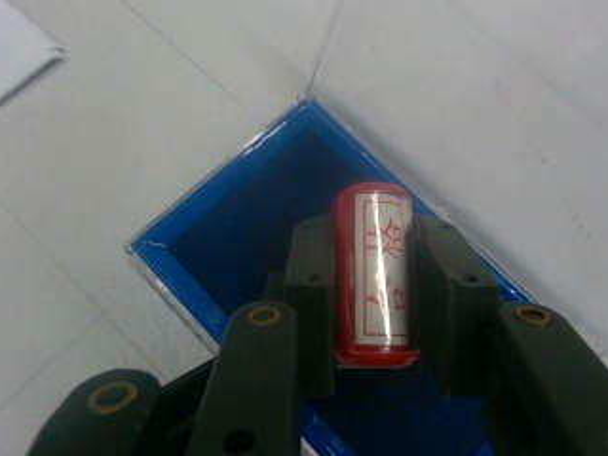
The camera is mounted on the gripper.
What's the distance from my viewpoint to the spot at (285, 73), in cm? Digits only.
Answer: 17.8
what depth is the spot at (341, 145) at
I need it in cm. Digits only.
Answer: 15.0
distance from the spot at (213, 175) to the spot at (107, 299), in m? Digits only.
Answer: 0.059
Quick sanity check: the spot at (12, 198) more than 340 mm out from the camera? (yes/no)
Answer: no
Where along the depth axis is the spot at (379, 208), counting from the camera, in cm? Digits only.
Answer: 9.5
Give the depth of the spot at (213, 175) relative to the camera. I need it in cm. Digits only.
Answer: 14.7
